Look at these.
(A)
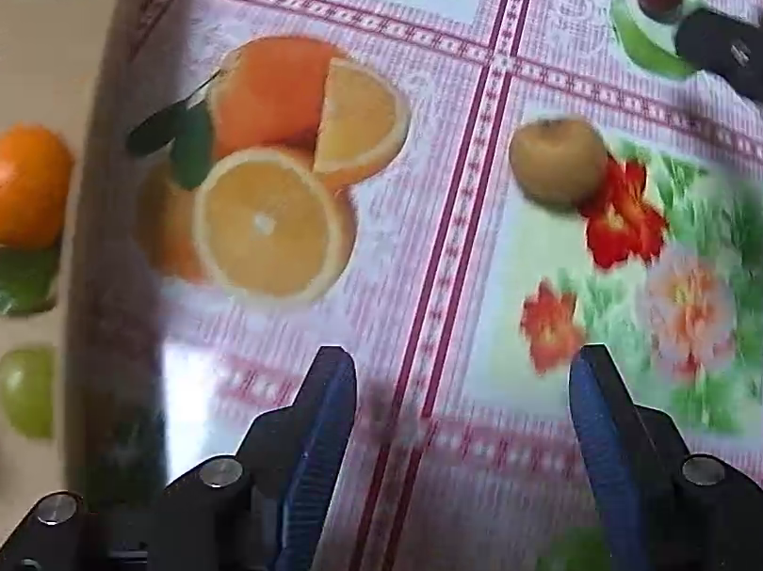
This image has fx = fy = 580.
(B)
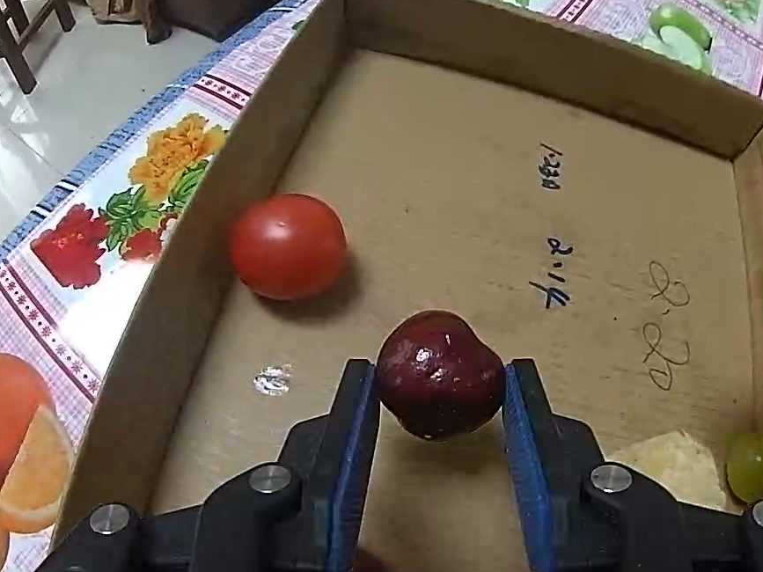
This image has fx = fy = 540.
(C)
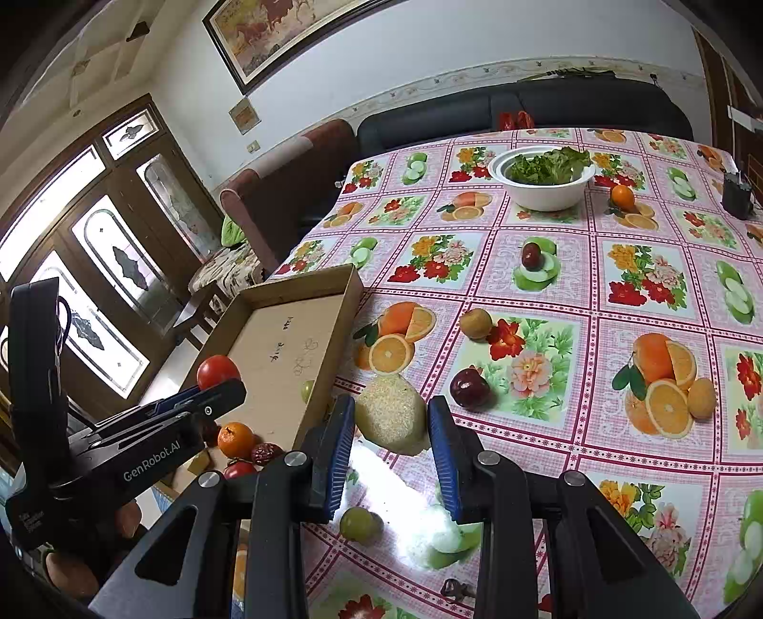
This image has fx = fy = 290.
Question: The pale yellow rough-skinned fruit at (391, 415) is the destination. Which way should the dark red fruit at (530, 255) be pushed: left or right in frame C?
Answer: Left.

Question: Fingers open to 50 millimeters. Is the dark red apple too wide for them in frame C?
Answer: No.

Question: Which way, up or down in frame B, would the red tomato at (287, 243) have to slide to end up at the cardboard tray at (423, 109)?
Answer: Up.

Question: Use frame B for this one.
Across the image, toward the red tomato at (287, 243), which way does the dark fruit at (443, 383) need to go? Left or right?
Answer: Left.

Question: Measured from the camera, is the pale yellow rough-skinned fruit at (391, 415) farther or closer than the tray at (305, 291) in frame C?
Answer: Closer.

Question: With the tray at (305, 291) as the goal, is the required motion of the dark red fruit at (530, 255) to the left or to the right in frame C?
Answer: Left.

